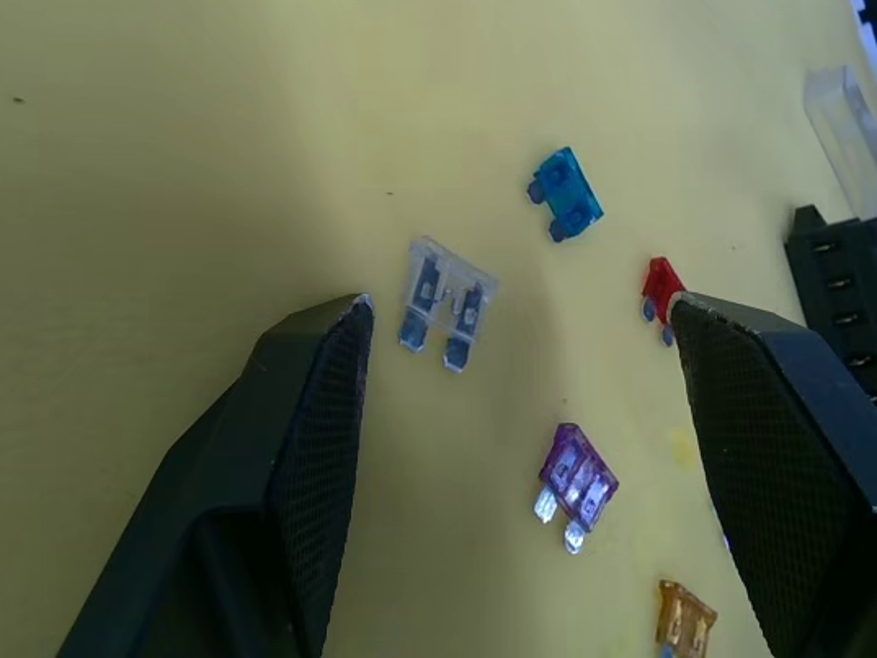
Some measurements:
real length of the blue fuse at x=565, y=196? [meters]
0.017 m
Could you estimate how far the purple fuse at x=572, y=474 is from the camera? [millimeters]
121 mm
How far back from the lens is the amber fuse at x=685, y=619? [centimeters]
13.5 cm
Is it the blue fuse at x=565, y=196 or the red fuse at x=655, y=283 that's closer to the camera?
the blue fuse
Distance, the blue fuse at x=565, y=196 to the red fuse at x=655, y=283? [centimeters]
4.4 cm
